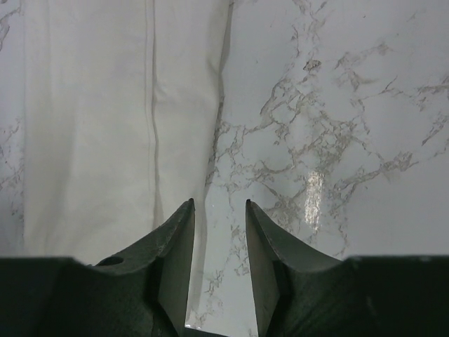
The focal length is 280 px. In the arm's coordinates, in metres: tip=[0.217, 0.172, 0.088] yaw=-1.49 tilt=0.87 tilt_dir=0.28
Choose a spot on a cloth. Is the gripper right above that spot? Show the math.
Cloth: pixel (122, 74)
Going straight down, the gripper lands at: (241, 193)
Gap right in the image ~ -0.103 m
Gap up in the image ~ 0.102 m
Image right, in the arm's axes = (cos(yaw), sin(yaw)) = (cos(-1.49), sin(-1.49)) = (0.081, -0.997)
Image up, in the arm's axes = (-sin(yaw), cos(yaw)) = (0.997, 0.081)
Move = gap right * image right + gap up * image up = -0.103 * (0.081, -0.997) + 0.102 * (0.997, 0.081) = (0.093, 0.111) m
New position = tip + move = (0.217, 0.172) + (0.093, 0.111) = (0.310, 0.283) m
Length of the move = sqrt(0.093**2 + 0.111**2) = 0.145 m
Lined up (within 0.02 m)? 0.145 >= 0.02, so no
